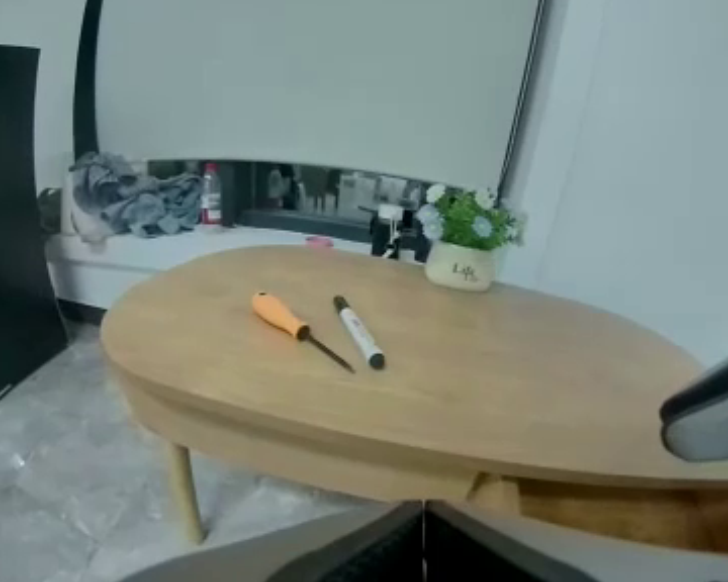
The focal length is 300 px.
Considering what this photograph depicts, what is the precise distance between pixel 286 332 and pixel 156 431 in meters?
0.210

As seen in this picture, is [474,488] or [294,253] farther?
[294,253]

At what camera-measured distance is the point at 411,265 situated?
0.635m

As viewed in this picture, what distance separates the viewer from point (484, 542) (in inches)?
2.33

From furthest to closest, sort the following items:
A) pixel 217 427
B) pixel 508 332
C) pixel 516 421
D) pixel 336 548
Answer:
pixel 508 332 → pixel 217 427 → pixel 516 421 → pixel 336 548

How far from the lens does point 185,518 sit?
422 millimetres

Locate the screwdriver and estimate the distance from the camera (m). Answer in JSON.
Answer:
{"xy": [288, 322], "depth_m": 0.321}

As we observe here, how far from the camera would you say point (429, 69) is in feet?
2.503

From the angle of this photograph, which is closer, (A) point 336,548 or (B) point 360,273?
(A) point 336,548

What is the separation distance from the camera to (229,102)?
954 mm

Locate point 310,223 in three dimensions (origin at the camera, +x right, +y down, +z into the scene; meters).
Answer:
(-0.193, -0.244, 1.120)

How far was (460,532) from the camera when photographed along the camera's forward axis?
7.0 cm

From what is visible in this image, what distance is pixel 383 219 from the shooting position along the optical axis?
858 mm

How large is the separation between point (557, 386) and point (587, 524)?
0.523 ft

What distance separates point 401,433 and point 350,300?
0.814 feet

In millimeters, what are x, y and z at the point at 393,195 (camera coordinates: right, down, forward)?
(91, -321, 1015)

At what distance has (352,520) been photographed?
75mm

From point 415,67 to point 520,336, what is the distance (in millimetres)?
794
